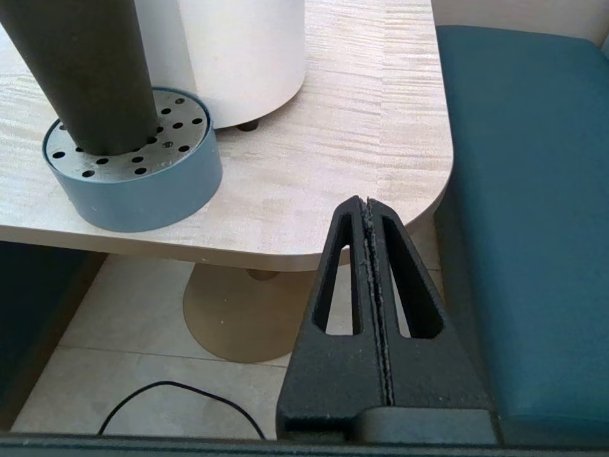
[request] Pick the farther one: the point at 161,29 or the dark cup at 76,69.
[reply] Seen from the camera, of the point at 161,29 and the dark cup at 76,69 the further one is the point at 161,29.
[request] Pick the farther one: the blue-rimmed perforated drip tray at 172,183 or the point at 6,336.
[reply] Seen from the camera, of the blue-rimmed perforated drip tray at 172,183 and the point at 6,336 the further one is the point at 6,336.
[request] Pick the farther one: the point at 592,416 or the point at 386,77.
[reply] Seen from the camera, of the point at 592,416 and the point at 386,77 the further one is the point at 592,416.
[request] Pick the farther one: the point at 250,158 or the point at 538,33.
[reply] Seen from the camera, of the point at 250,158 and the point at 538,33 the further one is the point at 538,33.
